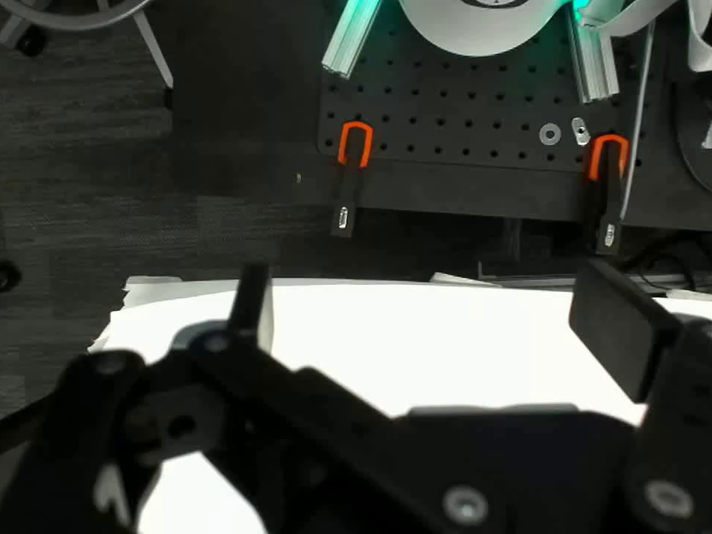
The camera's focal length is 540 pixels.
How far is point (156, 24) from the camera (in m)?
1.24
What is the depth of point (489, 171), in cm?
53.1
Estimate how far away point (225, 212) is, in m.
1.38
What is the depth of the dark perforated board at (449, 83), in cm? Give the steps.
True size ≈ 29.5 cm
Opposite edges: (323, 75), (636, 96)
Apparent size = √((636 - 323)² + (96 - 75)²) = 314 px
Distance from the camera = focal length · true size / apparent size = 540 · 29.5 / 314 = 50.7 cm
